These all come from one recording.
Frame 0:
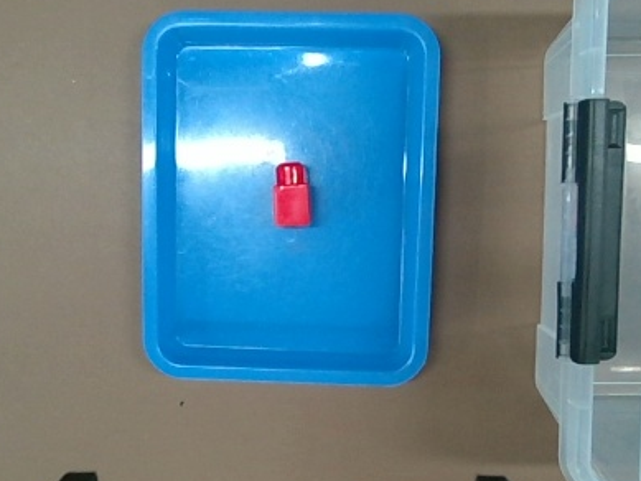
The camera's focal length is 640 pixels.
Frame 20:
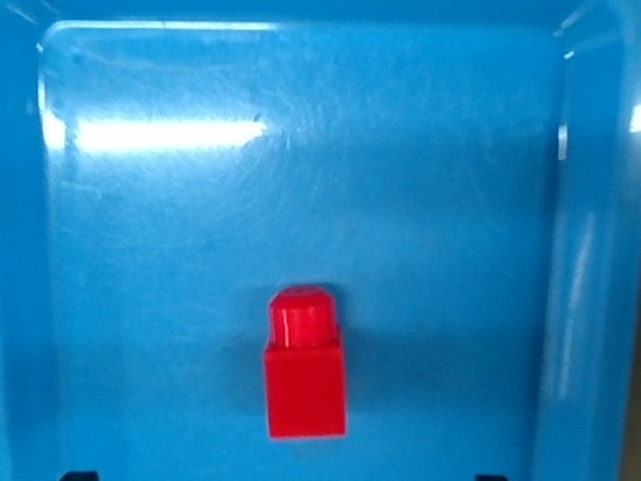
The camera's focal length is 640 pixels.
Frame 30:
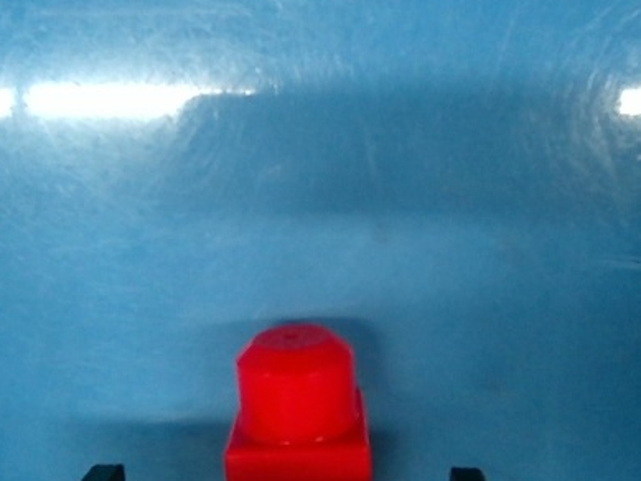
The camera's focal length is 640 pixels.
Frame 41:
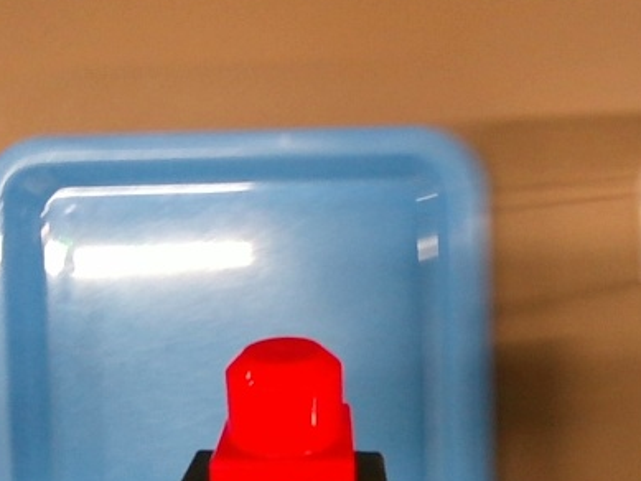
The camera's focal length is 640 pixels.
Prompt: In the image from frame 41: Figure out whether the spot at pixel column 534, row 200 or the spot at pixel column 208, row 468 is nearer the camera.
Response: Looks like the spot at pixel column 208, row 468.

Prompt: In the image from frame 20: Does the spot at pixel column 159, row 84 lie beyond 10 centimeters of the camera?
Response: yes

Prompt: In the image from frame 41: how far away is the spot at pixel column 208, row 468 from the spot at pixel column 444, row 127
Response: Around 26.3 centimeters, point to point.

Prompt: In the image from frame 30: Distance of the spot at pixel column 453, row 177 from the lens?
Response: I'd estimate 15.3 centimeters.

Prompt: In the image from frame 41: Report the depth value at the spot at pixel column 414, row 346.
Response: The spot at pixel column 414, row 346 sits about 35.7 centimeters away.

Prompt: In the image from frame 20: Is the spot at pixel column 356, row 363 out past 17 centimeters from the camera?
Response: yes

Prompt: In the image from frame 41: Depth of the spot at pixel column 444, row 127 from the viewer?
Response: It's roughly 36.1 centimeters from the lens.

